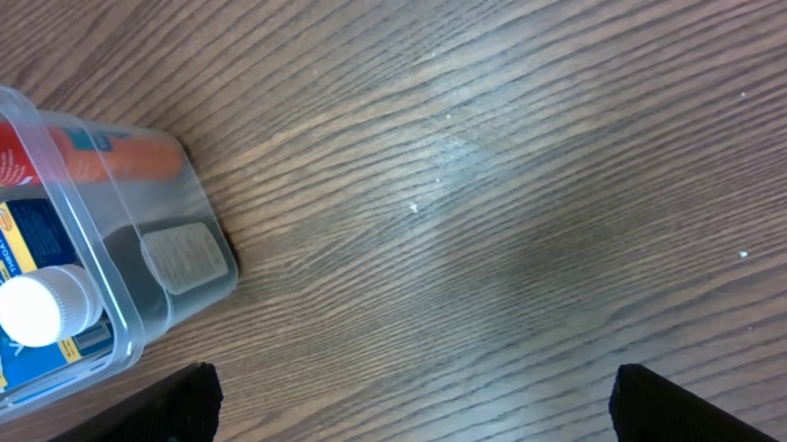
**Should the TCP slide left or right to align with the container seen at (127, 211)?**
left

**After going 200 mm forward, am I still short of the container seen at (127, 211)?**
nope

